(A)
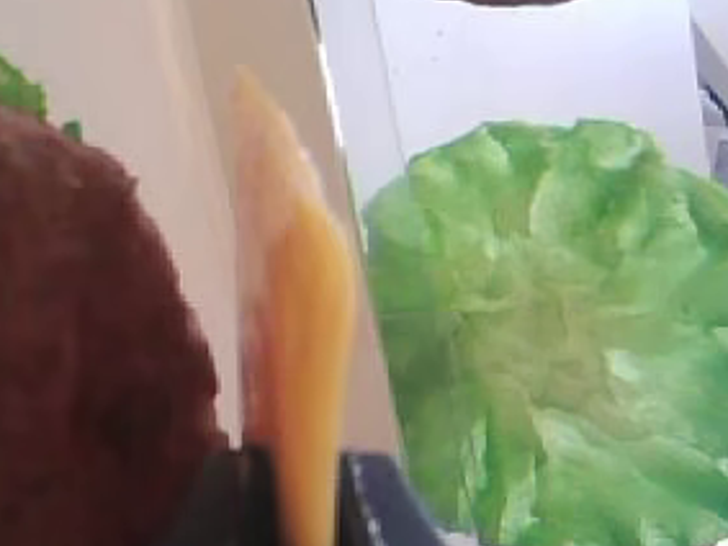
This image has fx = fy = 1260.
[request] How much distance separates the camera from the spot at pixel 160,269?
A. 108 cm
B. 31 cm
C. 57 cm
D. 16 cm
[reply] D
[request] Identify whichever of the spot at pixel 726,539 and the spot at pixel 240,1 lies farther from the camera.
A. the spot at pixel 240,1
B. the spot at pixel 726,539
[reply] B
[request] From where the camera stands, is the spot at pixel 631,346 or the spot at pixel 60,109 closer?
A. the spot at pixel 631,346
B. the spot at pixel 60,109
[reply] B
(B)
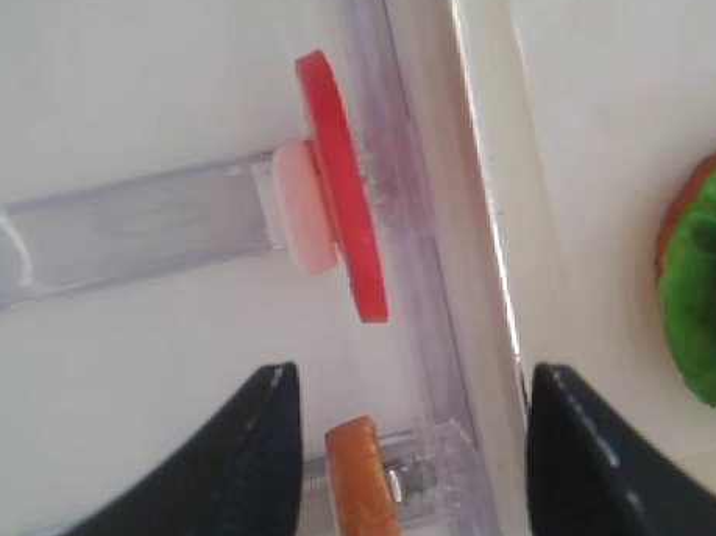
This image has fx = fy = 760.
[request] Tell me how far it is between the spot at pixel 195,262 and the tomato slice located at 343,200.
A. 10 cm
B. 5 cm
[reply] A
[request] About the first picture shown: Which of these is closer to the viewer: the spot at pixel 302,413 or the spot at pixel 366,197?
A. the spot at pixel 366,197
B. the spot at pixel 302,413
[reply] B
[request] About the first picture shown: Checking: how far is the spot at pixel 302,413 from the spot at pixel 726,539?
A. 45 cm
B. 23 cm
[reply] B
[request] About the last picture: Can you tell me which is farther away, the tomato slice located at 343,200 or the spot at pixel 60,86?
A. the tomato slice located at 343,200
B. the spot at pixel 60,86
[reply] B
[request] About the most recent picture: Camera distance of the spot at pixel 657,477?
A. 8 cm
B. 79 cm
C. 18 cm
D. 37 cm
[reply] A
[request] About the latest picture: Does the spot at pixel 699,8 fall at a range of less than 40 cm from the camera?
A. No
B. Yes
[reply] B
